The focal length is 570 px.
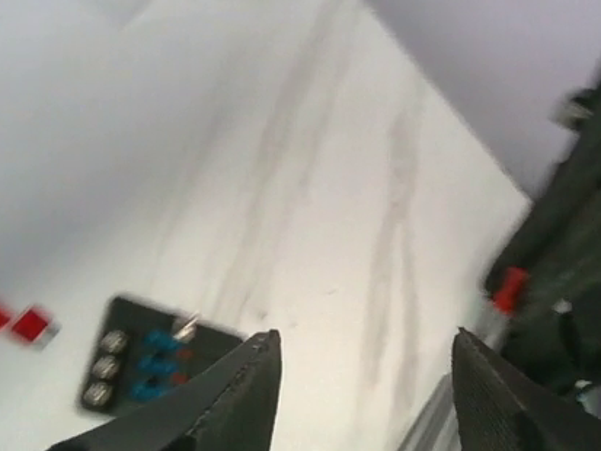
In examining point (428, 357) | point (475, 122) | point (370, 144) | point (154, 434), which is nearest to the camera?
point (154, 434)

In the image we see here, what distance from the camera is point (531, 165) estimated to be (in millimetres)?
685

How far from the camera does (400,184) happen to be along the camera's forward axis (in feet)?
1.801

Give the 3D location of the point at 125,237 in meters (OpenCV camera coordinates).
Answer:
(-0.106, 0.008, 0.365)

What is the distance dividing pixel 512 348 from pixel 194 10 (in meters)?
0.406

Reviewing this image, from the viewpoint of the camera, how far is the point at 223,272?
38.9 centimetres

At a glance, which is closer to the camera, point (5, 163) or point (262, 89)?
point (5, 163)

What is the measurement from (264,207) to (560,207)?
30.5cm

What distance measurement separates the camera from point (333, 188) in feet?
1.615

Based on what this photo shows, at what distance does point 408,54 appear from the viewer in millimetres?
681

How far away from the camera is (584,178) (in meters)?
0.148

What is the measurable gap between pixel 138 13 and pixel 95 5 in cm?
3.3

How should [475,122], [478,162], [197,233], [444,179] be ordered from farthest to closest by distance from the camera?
[475,122] > [478,162] > [444,179] > [197,233]

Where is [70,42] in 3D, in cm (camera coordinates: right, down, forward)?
(-15.5, -12.4, 41.7)

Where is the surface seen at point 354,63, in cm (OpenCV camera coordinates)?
(5.8, -16.9, 60.7)

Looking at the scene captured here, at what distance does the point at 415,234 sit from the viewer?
521mm

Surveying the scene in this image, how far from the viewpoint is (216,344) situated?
35.4cm

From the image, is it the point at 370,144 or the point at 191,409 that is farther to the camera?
the point at 370,144

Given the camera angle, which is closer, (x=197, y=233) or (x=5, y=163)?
(x=5, y=163)

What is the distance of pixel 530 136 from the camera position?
670 mm

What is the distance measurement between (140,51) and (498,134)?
43.3 cm

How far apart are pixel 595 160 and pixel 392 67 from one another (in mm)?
524

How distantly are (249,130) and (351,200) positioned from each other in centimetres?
10.3
